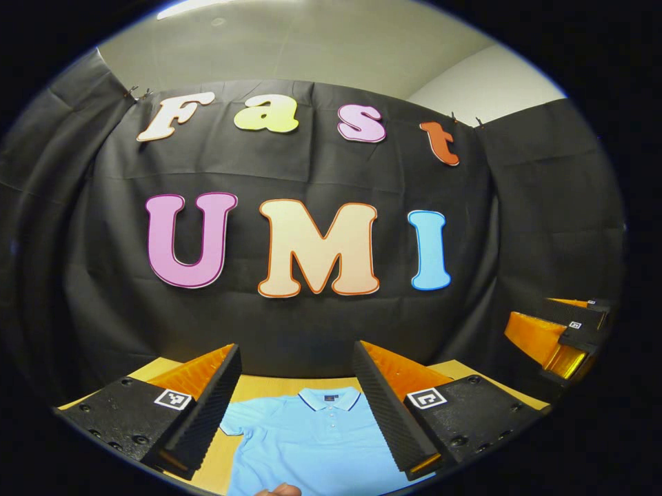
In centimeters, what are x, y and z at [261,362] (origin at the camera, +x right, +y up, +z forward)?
(-18.9, -37.8, 53.7)

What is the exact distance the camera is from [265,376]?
541 mm

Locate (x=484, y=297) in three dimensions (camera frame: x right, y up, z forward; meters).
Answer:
(0.605, -0.211, 0.684)

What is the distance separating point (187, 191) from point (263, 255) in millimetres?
332

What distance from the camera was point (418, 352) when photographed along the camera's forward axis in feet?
2.044

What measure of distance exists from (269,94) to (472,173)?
0.903m

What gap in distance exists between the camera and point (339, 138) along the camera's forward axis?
691 millimetres

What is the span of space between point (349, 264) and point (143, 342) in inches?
29.05

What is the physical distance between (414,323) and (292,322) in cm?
37.6

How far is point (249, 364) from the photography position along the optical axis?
0.531m

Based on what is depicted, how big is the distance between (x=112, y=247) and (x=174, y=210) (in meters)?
0.291

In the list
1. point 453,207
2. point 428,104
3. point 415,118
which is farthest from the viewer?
point 428,104

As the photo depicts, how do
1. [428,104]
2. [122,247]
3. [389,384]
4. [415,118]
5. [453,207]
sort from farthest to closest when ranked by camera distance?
[428,104] → [415,118] → [453,207] → [122,247] → [389,384]

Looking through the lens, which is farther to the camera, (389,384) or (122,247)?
(122,247)

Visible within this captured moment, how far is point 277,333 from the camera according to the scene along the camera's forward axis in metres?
0.549

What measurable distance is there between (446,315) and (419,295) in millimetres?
158

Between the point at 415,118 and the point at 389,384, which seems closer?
the point at 389,384

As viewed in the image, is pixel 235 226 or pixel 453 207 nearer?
pixel 235 226

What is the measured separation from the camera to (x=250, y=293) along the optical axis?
54.3 cm

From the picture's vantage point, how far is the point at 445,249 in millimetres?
659

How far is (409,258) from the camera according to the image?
2.086 ft

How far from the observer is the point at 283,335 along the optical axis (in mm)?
551

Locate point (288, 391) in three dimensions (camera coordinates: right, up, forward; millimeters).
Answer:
(-100, -450, 479)
